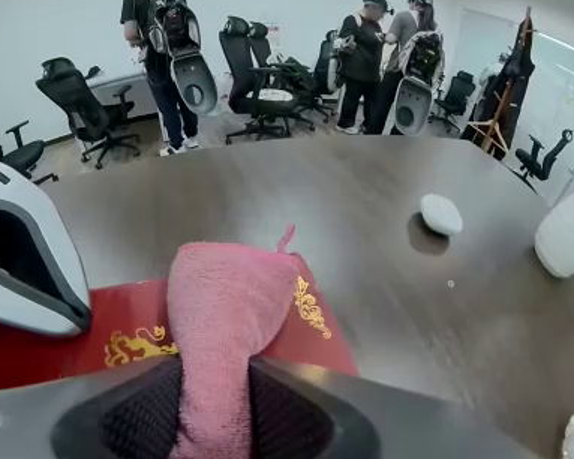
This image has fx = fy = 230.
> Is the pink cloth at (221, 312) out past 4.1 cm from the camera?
Yes
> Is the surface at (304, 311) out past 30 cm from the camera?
No
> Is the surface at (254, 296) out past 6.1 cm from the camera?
Yes
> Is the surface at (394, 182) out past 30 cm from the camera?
Yes
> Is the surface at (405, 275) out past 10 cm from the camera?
Yes
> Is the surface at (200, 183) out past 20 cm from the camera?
Yes
